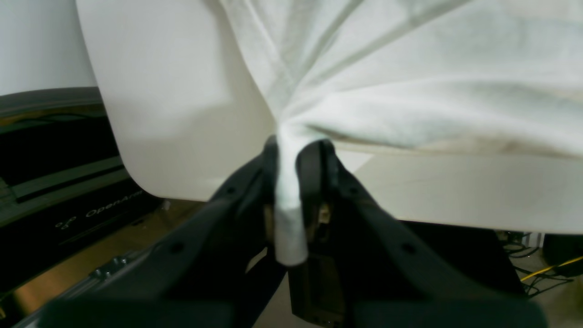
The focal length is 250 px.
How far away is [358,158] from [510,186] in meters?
0.092

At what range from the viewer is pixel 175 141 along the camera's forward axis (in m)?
0.235

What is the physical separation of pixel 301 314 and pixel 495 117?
66.1cm

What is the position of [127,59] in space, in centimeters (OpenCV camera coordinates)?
(-15.6, -9.9, 22.8)

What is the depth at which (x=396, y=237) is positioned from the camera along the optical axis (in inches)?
2.59

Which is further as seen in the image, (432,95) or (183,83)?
(183,83)

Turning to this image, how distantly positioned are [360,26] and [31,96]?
46.6 centimetres

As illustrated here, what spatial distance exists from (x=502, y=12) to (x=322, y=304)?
2.066ft

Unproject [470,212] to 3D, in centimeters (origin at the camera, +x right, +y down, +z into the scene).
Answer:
(11.4, 3.0, 16.1)

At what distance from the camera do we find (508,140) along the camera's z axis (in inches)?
5.03

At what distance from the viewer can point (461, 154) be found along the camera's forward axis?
0.496 feet

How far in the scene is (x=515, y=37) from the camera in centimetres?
11.8

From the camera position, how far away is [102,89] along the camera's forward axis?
24.8cm

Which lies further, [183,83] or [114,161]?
[114,161]

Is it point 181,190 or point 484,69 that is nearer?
point 484,69

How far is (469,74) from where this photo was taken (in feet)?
0.421

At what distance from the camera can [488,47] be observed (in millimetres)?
123

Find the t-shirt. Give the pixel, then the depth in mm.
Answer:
(410, 91), 135 mm
